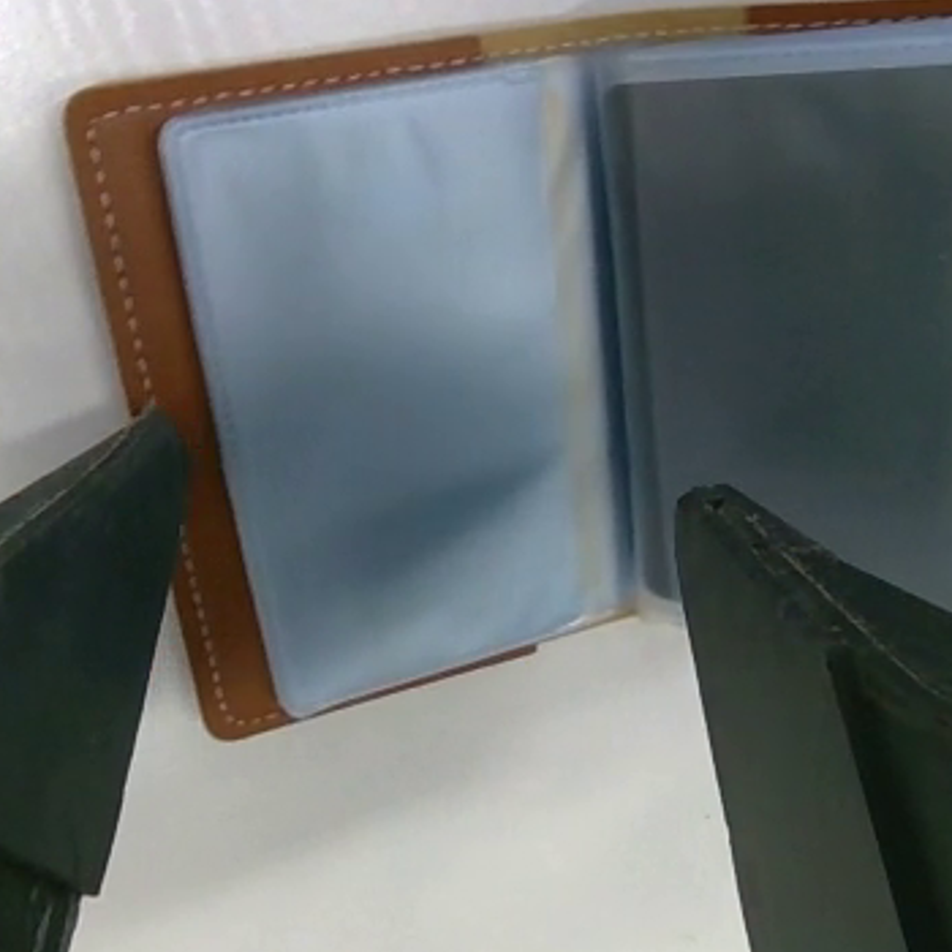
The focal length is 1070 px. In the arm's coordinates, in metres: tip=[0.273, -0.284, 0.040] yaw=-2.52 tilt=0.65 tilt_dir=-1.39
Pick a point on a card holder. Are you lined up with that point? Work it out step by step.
Card holder: at (433, 327)
Where the gripper would land if lowered straight down: (393, 469)
Gap right in the picture: about 0.007 m
Gap up in the picture: about 0.022 m
Picture right, in the arm's axes = (cos(yaw), sin(yaw)) = (cos(-2.52), sin(-2.52)) = (-0.813, -0.582)
Picture up, in the arm's axes = (-sin(yaw), cos(yaw)) = (0.582, -0.813)
Move = gap right * picture right + gap up * picture up = 0.007 * (-0.813, -0.582) + 0.022 * (0.582, -0.813) = (0.007, -0.022) m
Goal = tip + move = (0.273, -0.284) + (0.007, -0.022) = (0.280, -0.306) m
Length of the move = sqrt(0.007^2 + (-0.022)^2) = 0.023 m
Lined up (within 0.02 m)? 0.023 >= 0.02, so no
